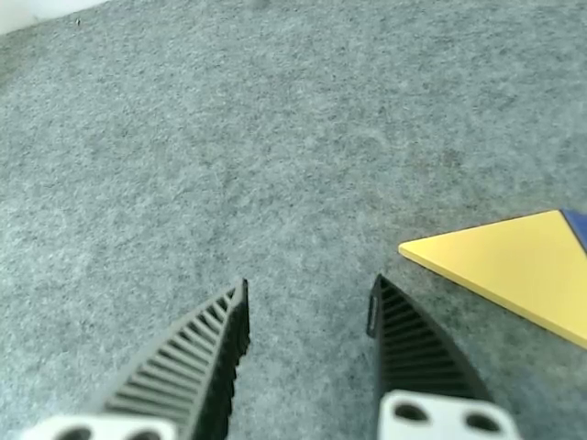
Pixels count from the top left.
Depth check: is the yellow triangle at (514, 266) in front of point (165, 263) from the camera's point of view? Yep.
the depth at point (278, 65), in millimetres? 282
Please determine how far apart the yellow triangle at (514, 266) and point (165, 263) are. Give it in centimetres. 16.6
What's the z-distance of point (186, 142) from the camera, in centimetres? 26.4
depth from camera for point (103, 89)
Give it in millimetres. 317
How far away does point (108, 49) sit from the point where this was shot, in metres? 0.345
